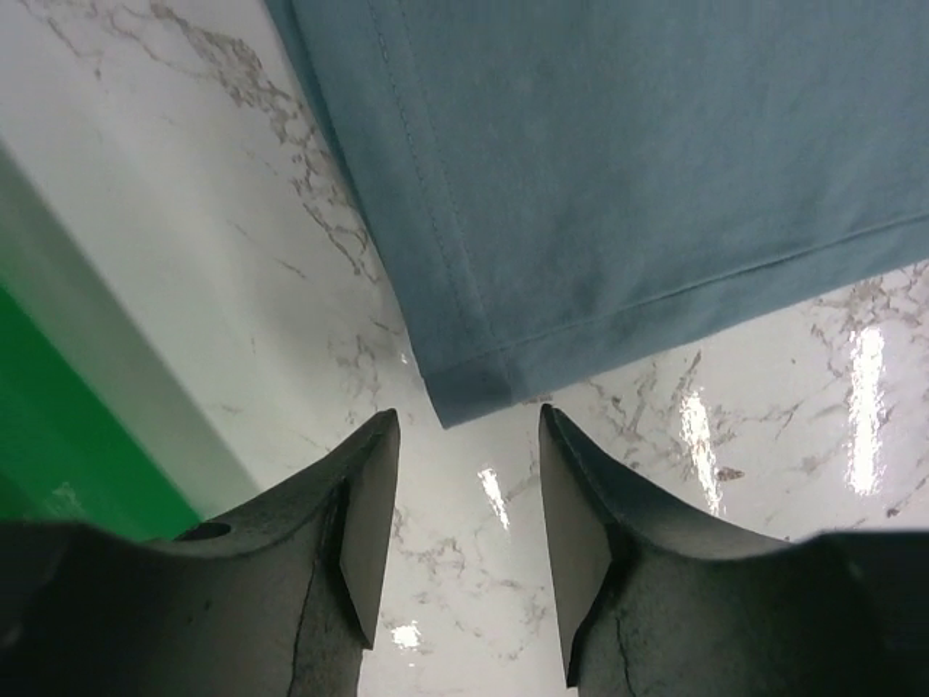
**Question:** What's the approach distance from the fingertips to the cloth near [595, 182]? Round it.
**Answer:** 5 cm

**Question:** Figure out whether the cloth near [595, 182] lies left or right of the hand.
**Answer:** right

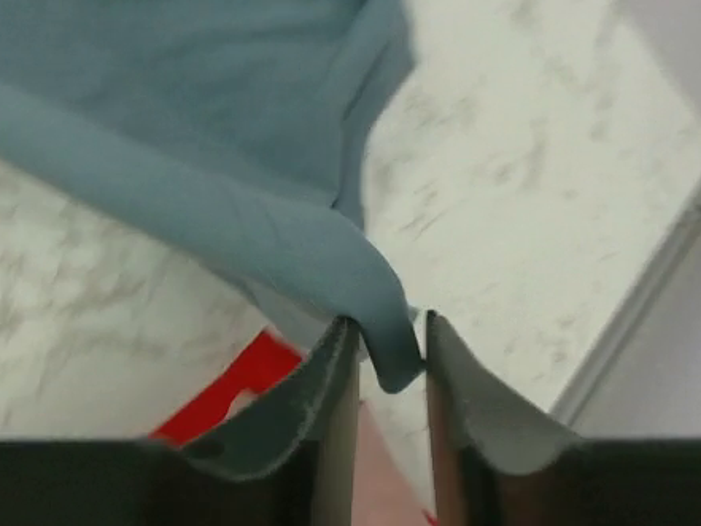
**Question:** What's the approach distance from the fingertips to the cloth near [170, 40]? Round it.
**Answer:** 31 cm

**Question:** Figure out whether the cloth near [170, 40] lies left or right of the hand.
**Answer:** left

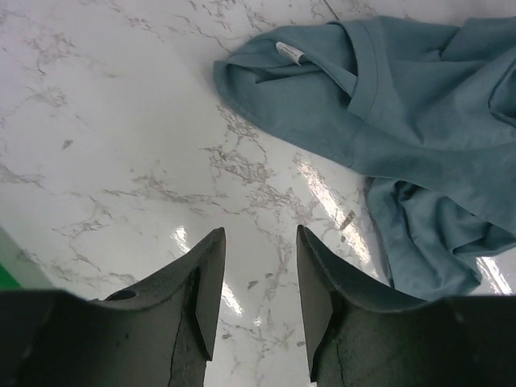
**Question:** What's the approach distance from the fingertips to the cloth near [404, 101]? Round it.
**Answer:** 19 cm

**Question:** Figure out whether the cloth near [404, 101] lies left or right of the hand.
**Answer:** right

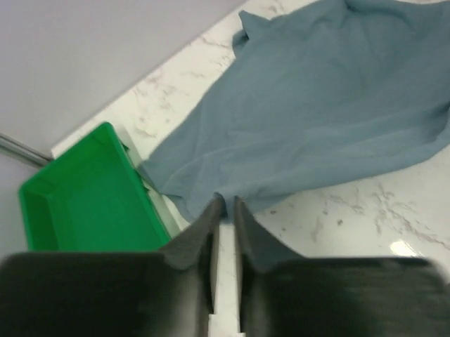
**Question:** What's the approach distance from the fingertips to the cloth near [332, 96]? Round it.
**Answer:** 35 cm

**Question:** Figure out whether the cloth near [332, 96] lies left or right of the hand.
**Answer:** right

